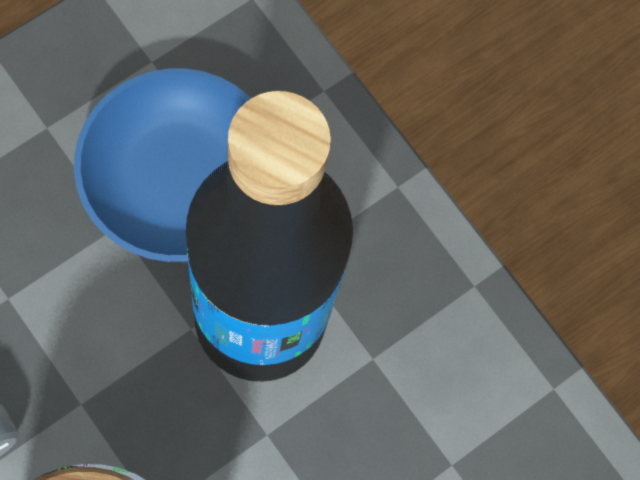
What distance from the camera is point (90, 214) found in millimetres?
611

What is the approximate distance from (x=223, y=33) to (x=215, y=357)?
0.163 metres

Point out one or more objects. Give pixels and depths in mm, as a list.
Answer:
- bottle (268, 241): 449 mm

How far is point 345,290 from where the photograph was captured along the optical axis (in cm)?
62.9

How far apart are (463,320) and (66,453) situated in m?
0.188

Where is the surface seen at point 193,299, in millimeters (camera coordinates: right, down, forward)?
(-51, 24, 553)

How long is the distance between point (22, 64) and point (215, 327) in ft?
0.622

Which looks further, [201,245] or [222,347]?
[222,347]

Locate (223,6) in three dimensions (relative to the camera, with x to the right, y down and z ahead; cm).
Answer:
(-4.7, -11.3, 66.5)

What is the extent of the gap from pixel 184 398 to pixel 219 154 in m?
0.115

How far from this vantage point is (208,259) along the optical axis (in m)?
0.475

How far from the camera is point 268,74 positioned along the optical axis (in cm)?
65.7

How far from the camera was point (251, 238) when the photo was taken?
45.0cm

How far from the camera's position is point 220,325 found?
0.529 m

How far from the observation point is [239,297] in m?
0.479

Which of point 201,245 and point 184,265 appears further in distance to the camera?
point 184,265

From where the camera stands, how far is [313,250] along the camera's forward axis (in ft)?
1.517
